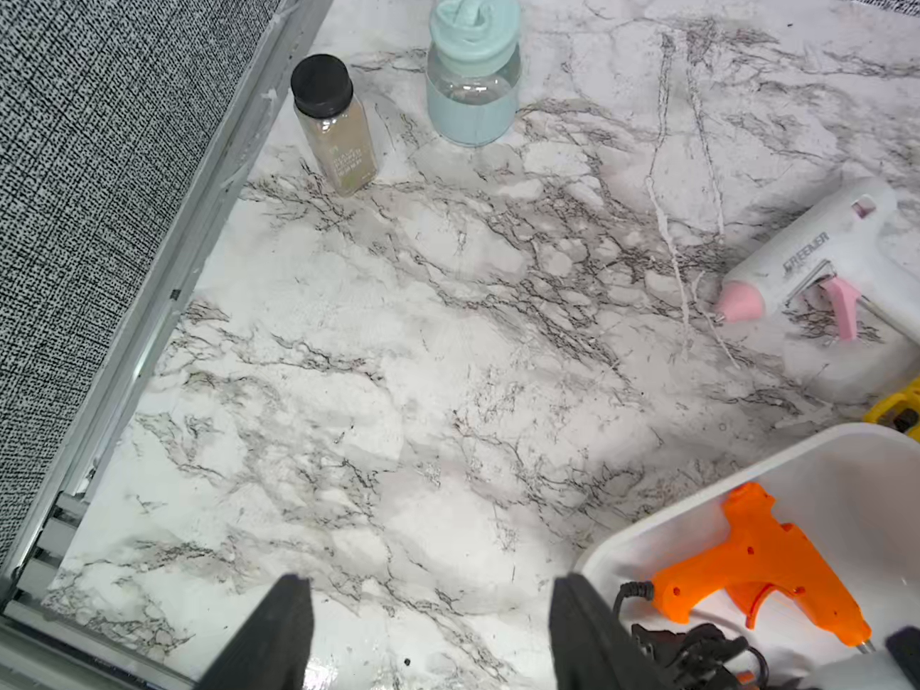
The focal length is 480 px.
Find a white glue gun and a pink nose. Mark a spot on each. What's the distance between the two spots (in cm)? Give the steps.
White glue gun: pixel (826, 251), depth ~ 35.2 cm
Pink nose: pixel (741, 305), depth ~ 35.0 cm
Gap across the image ~ 7.5 cm
Depth gap = 35.2 - 35.0 = 0.2 cm
Distance = sqrt(gap across the image**2 + depth gap**2) = sqrt(7.5**2 + 0.2**2) = 7.5 cm
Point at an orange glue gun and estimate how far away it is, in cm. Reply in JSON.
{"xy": [769, 559], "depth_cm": 30.7}
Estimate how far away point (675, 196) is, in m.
0.403
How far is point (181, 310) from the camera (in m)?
0.399
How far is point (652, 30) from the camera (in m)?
0.447
